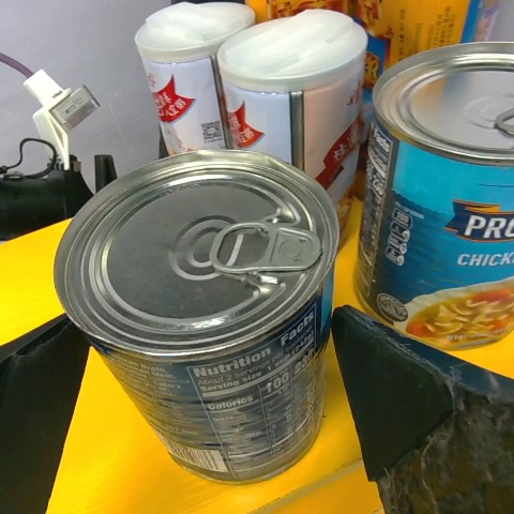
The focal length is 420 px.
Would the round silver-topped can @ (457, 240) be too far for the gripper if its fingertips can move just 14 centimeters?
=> No
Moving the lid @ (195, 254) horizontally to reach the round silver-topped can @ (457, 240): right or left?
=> Right
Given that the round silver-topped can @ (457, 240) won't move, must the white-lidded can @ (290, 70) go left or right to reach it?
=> Right
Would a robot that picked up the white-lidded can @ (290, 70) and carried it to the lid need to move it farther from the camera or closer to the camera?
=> Closer
